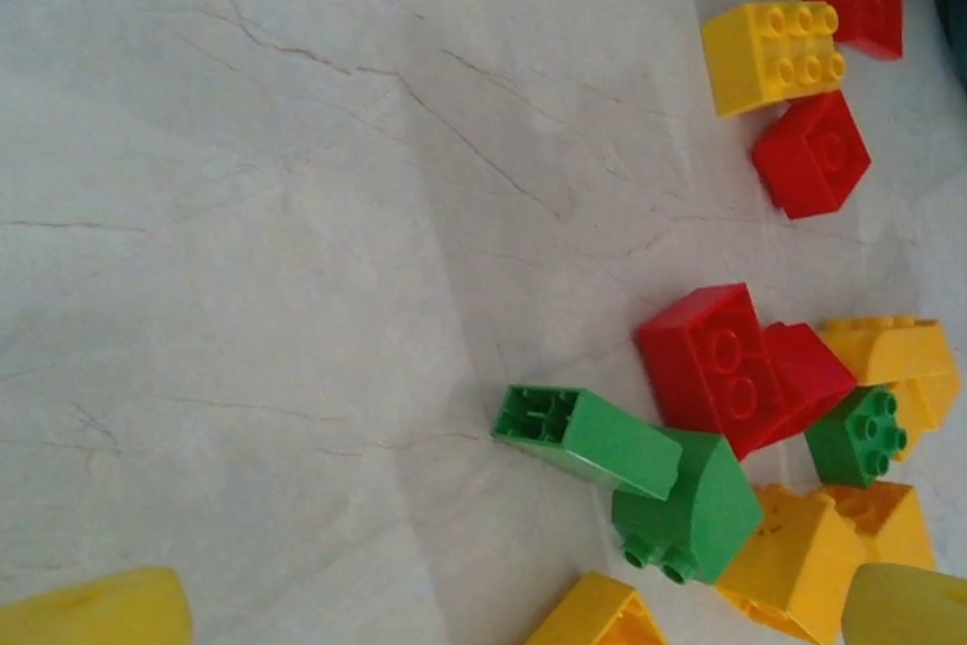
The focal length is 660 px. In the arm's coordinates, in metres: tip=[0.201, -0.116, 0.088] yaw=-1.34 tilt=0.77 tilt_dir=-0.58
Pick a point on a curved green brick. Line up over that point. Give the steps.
Curved green brick: at (855, 441)
Where the gripper would land: (331, 517)
Error right in the image ≈ 0.191 m
Error up in the image ≈ 0.009 m
Image right, in the arm's axes = (cos(yaw), sin(yaw)) = (cos(-1.34), sin(-1.34)) = (0.229, -0.973)
Image up, in the arm's axes = (-sin(yaw), cos(yaw)) = (0.973, 0.229)
Move = error right × image right + error up × image up = 0.191 × (0.229, -0.973) + 0.009 × (0.973, 0.229) = (0.052, -0.184) m
Goal = tip + move = (0.201, -0.116) + (0.052, -0.184) = (0.253, -0.300) m
Length of the move = √(0.052² + (-0.184)²) = 0.191 m
Lined up before moving (within 0.02 m)? 0.191 ≥ 0.02, so no
